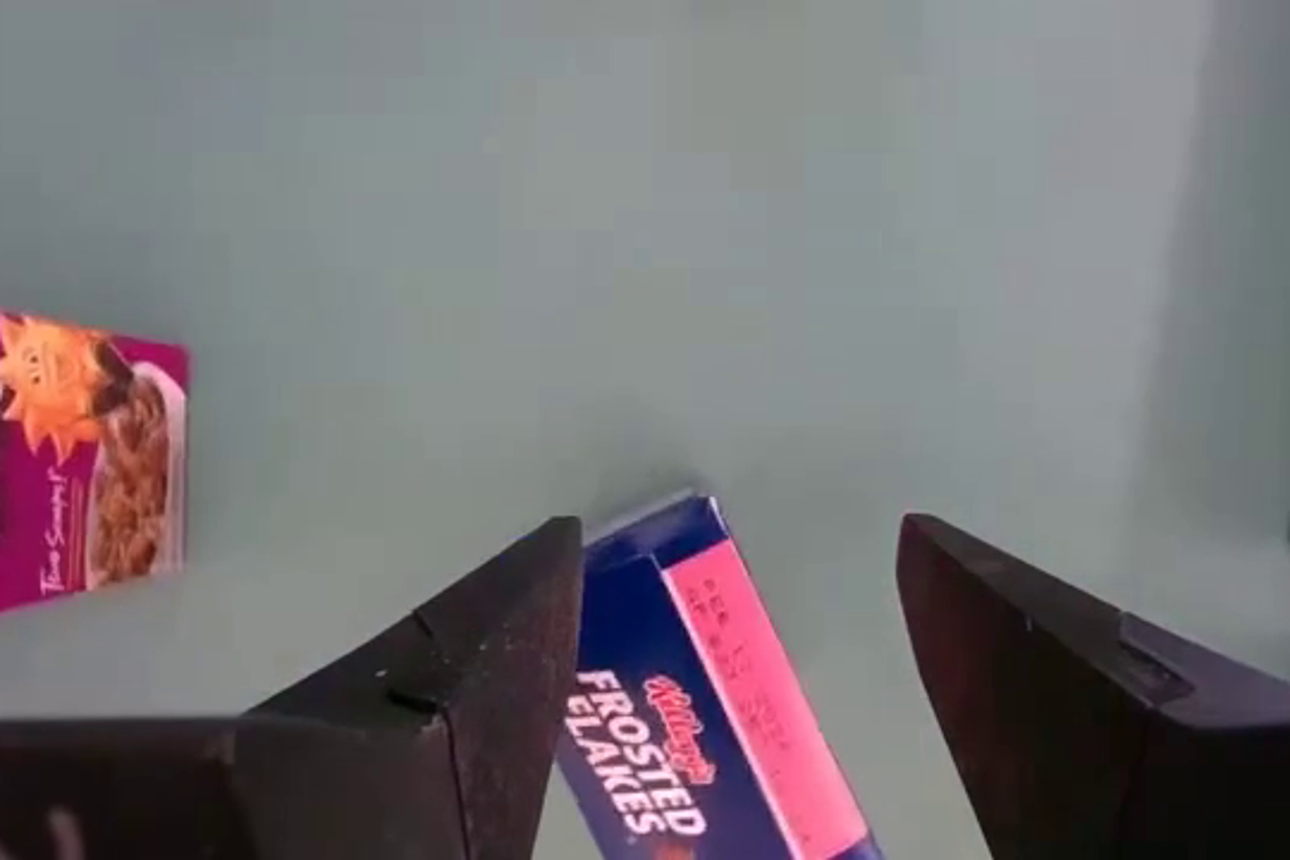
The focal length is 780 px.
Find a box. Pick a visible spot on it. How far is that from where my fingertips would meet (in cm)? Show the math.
Where the fingertips would meet: at (769, 565), depth: about 10.9 cm
Box: at (56, 397), depth: about 19.9 cm
Forward = object depth - fingertip depth = 19.9 - 10.9 = 9.0 cm
Right of the fingertips: about -17.6 cm
Down from the fingertips: about -2.8 cm
Straight-line distance = sqrt(forward^2 + right^2 + down^2) = sqrt(9.0^2 + (-17.6)^2 + (-2.8)^2) = 20.0 cm
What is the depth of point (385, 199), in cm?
26.3
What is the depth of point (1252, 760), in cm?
4.9
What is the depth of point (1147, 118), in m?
0.26
